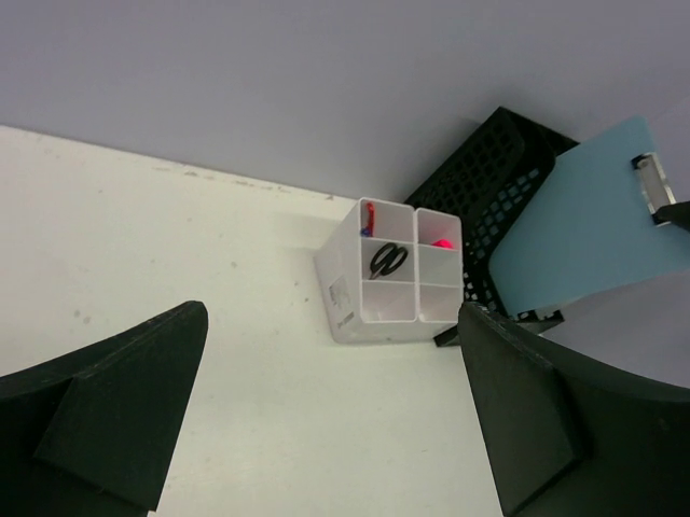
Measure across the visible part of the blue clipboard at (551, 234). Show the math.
Physical span ~ 23.8 cm
Edges: (489, 259), (644, 199)
Span in the image = sqrt((644 - 489)**2 + (259 - 199)**2) = 166 px
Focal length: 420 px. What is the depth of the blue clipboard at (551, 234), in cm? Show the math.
Distance from the camera = focal length * physical span / span in the image = 420 * 23.8 / 166 = 60.2 cm
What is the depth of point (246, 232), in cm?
58.8
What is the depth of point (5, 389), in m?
0.073
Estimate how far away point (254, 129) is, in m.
0.567
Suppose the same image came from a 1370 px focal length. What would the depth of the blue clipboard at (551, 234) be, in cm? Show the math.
Distance from the camera = focal length * physical span / span in the image = 1370 * 23.8 / 166 = 196.4 cm
